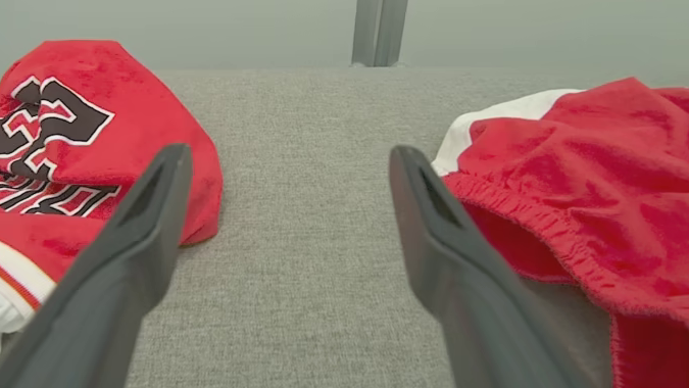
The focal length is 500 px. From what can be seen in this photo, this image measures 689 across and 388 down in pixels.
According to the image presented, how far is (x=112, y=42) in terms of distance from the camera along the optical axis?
30.1 centimetres

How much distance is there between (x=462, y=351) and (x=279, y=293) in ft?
0.554

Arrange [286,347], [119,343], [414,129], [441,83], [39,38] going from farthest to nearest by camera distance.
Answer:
[39,38] → [441,83] → [414,129] → [286,347] → [119,343]

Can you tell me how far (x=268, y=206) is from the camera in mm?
281

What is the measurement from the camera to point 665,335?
0.211 m

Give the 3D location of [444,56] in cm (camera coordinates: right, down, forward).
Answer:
(15.6, -21.7, 79.1)

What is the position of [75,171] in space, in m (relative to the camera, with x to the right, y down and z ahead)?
(-0.139, -0.011, 0.240)

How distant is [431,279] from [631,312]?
0.485 ft

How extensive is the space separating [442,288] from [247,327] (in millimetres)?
156

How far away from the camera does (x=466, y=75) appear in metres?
0.464

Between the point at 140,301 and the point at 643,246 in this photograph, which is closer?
the point at 140,301

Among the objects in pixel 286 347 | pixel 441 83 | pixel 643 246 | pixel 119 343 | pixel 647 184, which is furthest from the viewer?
pixel 441 83

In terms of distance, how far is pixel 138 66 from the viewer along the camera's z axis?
30.1 centimetres

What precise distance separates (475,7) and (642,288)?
608mm

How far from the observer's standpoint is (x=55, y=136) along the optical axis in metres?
0.245

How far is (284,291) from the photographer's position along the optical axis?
23.9 centimetres

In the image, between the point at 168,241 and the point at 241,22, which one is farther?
the point at 241,22

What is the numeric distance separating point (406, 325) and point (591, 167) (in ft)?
0.380

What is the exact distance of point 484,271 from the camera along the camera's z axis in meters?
0.080

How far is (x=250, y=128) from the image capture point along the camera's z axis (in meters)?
0.345

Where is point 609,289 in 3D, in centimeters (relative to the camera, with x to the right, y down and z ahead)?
(10.3, 3.7, 21.5)

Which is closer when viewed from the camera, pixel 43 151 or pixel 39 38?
pixel 43 151

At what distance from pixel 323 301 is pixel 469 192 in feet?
0.283
